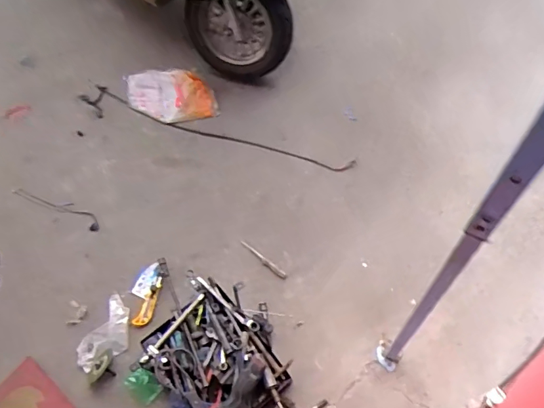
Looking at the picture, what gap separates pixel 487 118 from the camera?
1603 mm

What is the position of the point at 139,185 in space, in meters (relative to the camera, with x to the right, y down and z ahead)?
(-0.377, -0.051, 1.342)

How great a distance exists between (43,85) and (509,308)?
1401 mm

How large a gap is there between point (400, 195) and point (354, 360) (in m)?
0.52

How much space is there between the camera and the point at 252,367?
112.2 centimetres

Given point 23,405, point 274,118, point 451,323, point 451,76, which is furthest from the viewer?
point 451,76

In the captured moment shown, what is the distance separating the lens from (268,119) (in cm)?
149.9

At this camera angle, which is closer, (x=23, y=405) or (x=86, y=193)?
(x=23, y=405)

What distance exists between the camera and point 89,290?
124.8 centimetres

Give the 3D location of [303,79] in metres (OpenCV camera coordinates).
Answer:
(0.101, -0.401, 1.514)

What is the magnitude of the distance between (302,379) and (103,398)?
48.9cm

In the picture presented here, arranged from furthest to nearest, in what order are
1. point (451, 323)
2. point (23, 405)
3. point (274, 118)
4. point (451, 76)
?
point (451, 76) → point (274, 118) → point (451, 323) → point (23, 405)

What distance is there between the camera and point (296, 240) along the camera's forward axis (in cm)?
138.5

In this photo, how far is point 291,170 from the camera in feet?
4.78

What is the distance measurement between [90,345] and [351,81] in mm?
1104

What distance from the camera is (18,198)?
4.189 feet

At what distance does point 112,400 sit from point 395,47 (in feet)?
4.49

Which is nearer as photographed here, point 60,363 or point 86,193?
point 60,363

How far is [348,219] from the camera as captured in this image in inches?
55.98

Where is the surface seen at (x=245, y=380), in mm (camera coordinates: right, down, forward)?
(-61, 411, 1101)

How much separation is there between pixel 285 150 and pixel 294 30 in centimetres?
35.9

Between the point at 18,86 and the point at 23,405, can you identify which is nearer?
the point at 23,405

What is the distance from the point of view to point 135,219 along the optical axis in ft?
4.27
